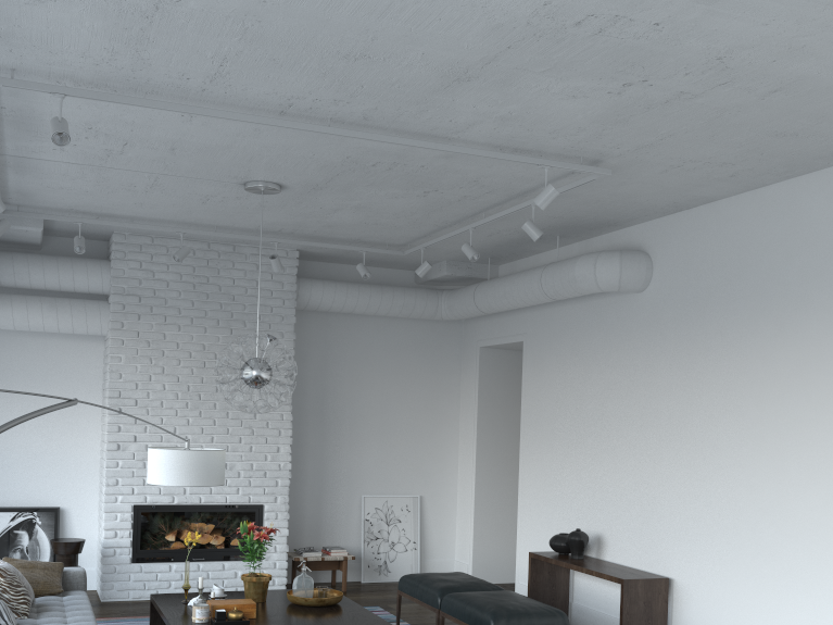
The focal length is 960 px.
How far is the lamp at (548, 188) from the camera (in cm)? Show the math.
Edges: (548, 167), (534, 205)
Physical size ≈ 22.9 cm
Apparent size = √((548 - 534)² + (205 - 167)²) = 40 px
Distance from the camera = focal length × physical size / apparent size = 960 × 22.9 / 40 = 549.6 cm
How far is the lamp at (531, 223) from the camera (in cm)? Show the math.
Edges: (532, 203), (536, 242)
Physical size ≈ 26.0 cm
Apparent size = √((536 - 532)² + (242 - 203)²) = 39 px
Distance from the camera = focal length × physical size / apparent size = 960 × 26.0 / 39 = 640.0 cm
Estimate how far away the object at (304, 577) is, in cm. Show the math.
Edges: (304, 560), (302, 597)
Physical size ≈ 25.1 cm
Apparent size = √((304 - 302)² + (597 - 560)²) = 37 px
Distance from the camera = focal length × physical size / apparent size = 960 × 25.1 / 37 = 651.2 cm
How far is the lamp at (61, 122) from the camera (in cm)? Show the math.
Edges: (61, 95), (68, 144)
Physical size ≈ 23.0 cm
Apparent size = √((68 - 61)² + (144 - 95)²) = 49 px
Distance from the camera = focal length × physical size / apparent size = 960 × 23.0 / 49 = 450.6 cm
